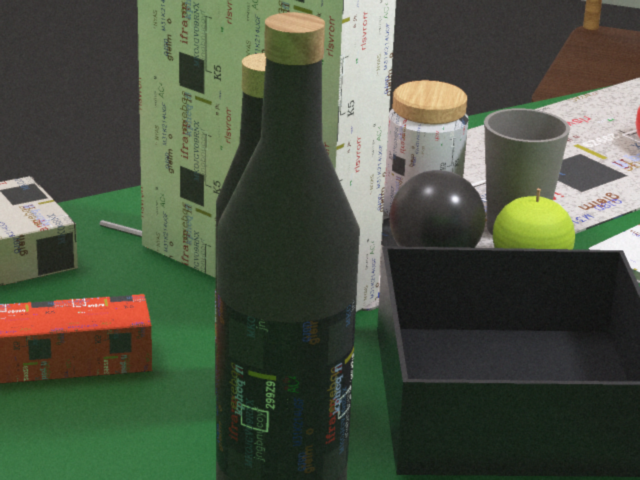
The bin located at (511,339) and the bottle located at (286,283) sit about 13.1in from each other.
The ball located at (437,212) and the cup located at (521,159) are 3.6in apart.
The photo places the point at (108,383) at a depth of 40.4in.
Seen from the camera, the bottle located at (286,283) lies at a depth of 31.4in.
Seen from the camera, the bin located at (511,339) lies at a depth of 42.9in.
The distance between the lens and the cup located at (521,159) is 46.6in.
The depth of the ball located at (437,212) is 44.9in.
The camera sees the point at (26,352) at a depth of 39.9in.
